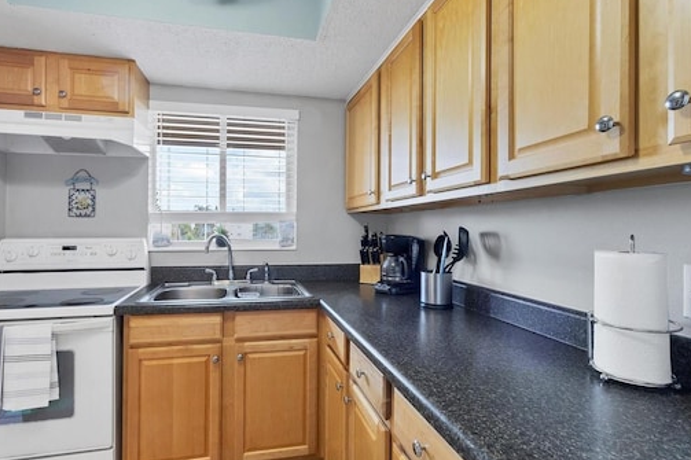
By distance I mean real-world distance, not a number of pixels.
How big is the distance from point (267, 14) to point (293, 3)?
142mm

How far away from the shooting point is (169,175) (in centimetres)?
232

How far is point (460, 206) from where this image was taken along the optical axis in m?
1.80

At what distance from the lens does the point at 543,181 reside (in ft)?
3.16

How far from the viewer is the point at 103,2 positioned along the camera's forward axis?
1503 millimetres

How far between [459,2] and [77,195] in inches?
89.2

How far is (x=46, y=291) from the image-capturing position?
1.86 meters

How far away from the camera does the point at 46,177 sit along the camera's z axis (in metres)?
2.06

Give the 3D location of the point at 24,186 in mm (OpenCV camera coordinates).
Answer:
(-1924, -262, 2028)

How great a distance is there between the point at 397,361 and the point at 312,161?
1.83m

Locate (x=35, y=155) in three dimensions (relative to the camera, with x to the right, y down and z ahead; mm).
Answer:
(-1868, -445, 2044)

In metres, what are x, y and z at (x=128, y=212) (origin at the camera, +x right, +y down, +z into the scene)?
(-1.38, -0.11, 2.21)

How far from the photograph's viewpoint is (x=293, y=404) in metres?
1.83

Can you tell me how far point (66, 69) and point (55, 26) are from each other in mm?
295

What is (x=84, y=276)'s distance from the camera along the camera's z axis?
6.53 feet

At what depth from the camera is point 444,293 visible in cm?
168

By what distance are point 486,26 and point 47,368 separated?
2.03 meters

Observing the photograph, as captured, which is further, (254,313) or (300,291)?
(300,291)

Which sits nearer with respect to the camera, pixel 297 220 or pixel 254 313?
pixel 254 313

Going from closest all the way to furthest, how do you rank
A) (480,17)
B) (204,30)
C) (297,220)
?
(480,17) < (204,30) < (297,220)

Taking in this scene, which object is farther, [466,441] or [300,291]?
[300,291]

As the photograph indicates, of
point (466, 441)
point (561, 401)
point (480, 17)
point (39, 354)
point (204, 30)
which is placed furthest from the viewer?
point (204, 30)

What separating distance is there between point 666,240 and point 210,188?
2.24 metres
